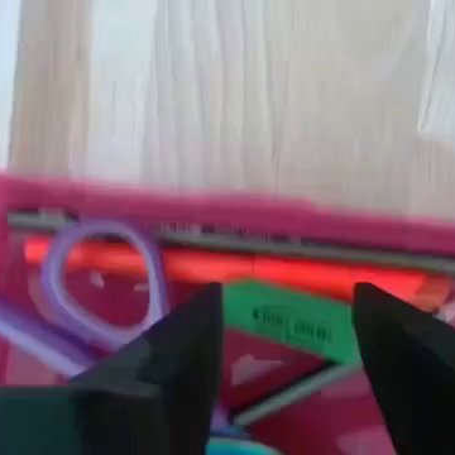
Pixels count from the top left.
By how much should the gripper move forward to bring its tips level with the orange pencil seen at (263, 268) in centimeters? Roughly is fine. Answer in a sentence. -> The along-axis distance from the fingertips to the orange pencil seen at (263, 268) works out to 3 cm.
